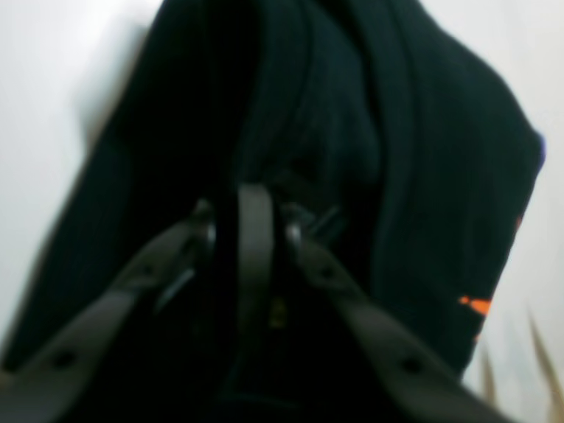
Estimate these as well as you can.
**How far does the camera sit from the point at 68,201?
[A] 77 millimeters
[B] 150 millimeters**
B

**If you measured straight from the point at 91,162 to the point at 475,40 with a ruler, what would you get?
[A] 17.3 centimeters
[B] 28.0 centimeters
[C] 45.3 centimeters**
B

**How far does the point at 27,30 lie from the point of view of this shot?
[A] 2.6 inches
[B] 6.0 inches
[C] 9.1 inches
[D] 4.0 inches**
B

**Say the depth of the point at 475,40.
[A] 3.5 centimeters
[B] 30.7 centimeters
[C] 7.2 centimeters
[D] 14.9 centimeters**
B

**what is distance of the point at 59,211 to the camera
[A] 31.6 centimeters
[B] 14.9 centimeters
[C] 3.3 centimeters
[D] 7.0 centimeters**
B

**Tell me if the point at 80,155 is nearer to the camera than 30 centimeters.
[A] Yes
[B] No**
A

